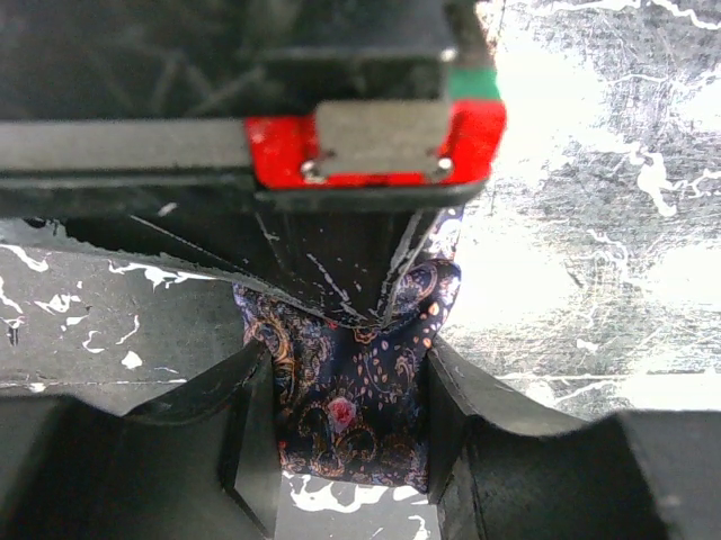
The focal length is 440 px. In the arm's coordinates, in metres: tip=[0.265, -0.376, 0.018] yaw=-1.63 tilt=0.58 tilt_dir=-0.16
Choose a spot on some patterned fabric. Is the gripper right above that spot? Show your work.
Patterned fabric: at (352, 399)
Spot straight below the gripper: (356, 331)
Offset right in the image: about -0.003 m
Offset up in the image: about -0.004 m
Image right, in the arm's axes = (cos(yaw), sin(yaw)) = (cos(-1.63), sin(-1.63)) = (-0.059, -0.998)
Image up, in the arm's axes = (-sin(yaw), cos(yaw)) = (0.998, -0.059)
Move = offset right * image right + offset up * image up = -0.003 * (-0.059, -0.998) + (-0.004) * (0.998, -0.059) = (-0.004, 0.003) m
New position = tip + move = (0.265, -0.376) + (-0.004, 0.003) = (0.261, -0.373) m
Length of the move = sqrt((-0.004)^2 + 0.003^2) = 0.005 m
Lined up (within 0.02 m)? 0.005 < 0.02, so yes
